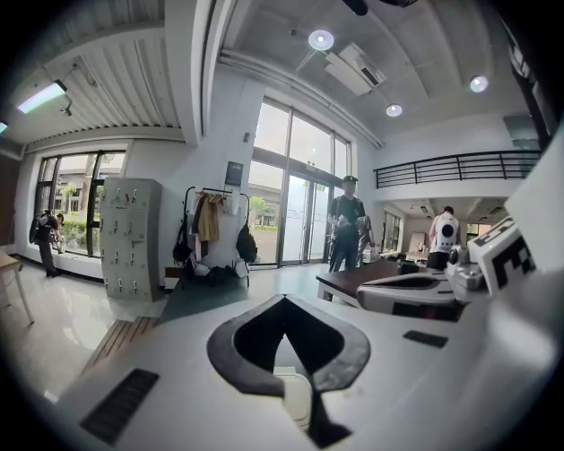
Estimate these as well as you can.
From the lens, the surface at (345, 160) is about 414.3 cm away.
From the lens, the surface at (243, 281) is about 218.4 cm away.
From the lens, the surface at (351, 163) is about 411.3 cm away.
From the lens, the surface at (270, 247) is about 310.7 cm away.
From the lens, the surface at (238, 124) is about 228.2 cm away.
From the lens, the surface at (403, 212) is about 619.1 cm away.
